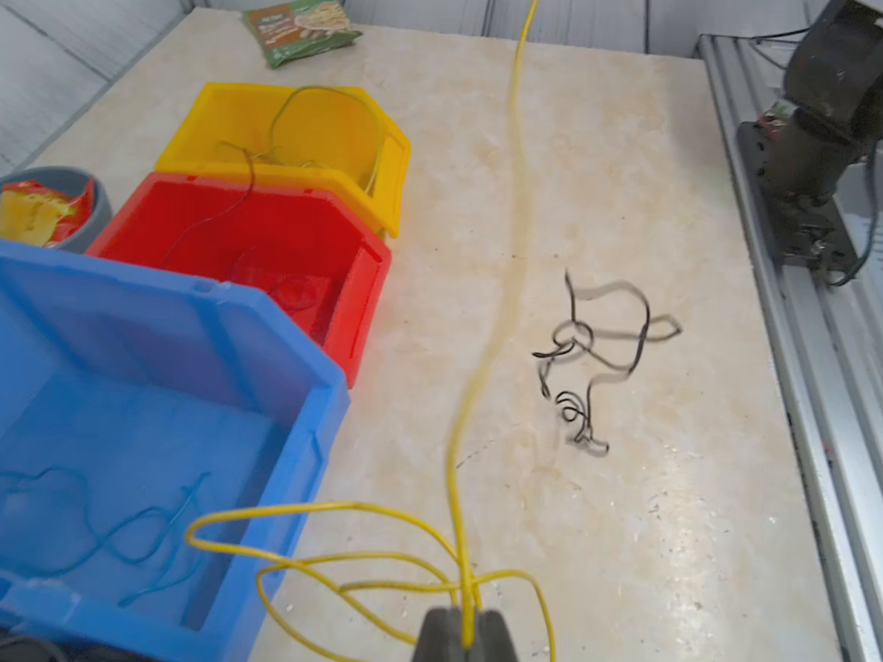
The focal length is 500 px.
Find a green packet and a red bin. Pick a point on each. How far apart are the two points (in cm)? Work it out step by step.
Green packet: pixel (305, 27), depth ≈ 62.5 cm
Red bin: pixel (280, 241), depth ≈ 38.1 cm
Offset in the image plane ≈ 30.1 cm
Depth offset = 62.5 − 38.1 = 24.4 cm
Distance = √(offset in the image plane² + depth offset²) = √(30.1² + 24.4²) = 38.7 cm
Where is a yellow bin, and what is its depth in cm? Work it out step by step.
Pixel: (315, 136)
Edge pixels: (190, 110), (405, 170)
Size in the image = √((405 − 190)² + (170 − 110)²) = 223 px
Physical size ≈ 18.2 cm
Depth = focal length × physical size ÷ size in the image = 500 × 18.2 ÷ 223 = 40.8 cm
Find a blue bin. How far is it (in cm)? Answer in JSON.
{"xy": [24, 392], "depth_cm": 32.9}
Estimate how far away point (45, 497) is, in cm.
29.9
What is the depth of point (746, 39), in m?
0.645
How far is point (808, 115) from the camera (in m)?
0.418
